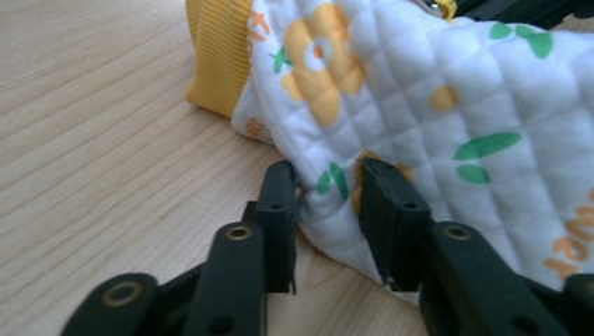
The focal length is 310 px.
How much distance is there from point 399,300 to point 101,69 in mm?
161

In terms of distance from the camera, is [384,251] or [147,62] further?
[147,62]

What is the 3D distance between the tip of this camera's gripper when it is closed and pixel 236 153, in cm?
4.3

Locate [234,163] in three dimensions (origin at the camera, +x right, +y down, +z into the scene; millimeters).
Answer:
(-27, -2, 129)

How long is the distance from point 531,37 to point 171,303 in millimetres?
110

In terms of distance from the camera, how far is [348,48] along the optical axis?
0.323ft

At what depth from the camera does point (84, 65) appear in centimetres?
13.7

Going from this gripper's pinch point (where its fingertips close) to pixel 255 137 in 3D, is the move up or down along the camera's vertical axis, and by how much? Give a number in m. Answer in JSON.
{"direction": "up", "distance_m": 0.021}

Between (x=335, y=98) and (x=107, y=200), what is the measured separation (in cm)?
9.1

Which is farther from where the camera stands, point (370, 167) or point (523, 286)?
point (370, 167)

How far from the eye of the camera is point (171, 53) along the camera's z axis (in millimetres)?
149

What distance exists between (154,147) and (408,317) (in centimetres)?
12.0

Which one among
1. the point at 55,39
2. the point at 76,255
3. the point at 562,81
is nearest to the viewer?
the point at 562,81

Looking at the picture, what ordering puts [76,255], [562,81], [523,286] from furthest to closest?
[76,255]
[562,81]
[523,286]

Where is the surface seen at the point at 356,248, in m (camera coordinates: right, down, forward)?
(0.019, 0.026, 0.100)

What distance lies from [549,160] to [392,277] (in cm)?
5.4

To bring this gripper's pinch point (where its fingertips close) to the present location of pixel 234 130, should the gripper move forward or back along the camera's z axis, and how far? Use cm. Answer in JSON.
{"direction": "forward", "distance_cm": 2.2}

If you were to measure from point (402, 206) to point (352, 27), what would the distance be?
0.059m

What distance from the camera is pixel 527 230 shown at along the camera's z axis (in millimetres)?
84

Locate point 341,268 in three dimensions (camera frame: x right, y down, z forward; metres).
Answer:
(0.017, 0.038, 0.116)

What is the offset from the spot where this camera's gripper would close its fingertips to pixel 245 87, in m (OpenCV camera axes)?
(-0.029, -0.038, 0.003)

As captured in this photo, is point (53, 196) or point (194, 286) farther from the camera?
point (53, 196)

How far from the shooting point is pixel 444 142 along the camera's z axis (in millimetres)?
92

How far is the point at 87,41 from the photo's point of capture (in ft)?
0.470

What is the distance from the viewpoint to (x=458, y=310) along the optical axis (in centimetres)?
5.4

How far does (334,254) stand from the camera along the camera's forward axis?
11.4 cm

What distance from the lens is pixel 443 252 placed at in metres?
0.062
